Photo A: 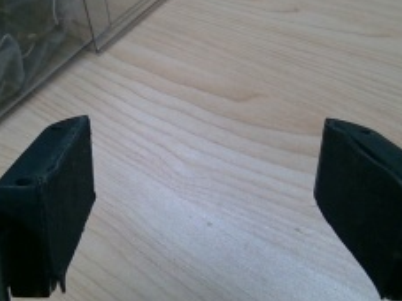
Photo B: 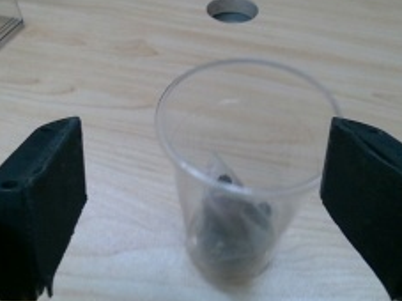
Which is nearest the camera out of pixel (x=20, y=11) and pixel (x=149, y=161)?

Pixel (x=149, y=161).

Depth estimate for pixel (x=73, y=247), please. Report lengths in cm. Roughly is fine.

Estimated at 21 centimeters.

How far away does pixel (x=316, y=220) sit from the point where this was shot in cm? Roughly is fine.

I'd say 23 centimeters.

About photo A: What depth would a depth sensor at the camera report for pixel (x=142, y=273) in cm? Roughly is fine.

About 17 centimeters from the camera.

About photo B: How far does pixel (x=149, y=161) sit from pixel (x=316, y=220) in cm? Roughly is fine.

My estimate is 11 centimeters.

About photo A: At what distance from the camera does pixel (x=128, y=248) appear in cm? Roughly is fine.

About 18 centimeters.

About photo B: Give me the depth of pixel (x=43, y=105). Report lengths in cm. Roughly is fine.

28 centimeters.

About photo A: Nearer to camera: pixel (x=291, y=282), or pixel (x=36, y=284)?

Pixel (x=36, y=284) is nearer.

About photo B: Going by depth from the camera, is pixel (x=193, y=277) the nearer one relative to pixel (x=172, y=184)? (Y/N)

Y.

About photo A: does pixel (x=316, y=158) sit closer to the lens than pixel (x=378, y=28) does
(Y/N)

Y.

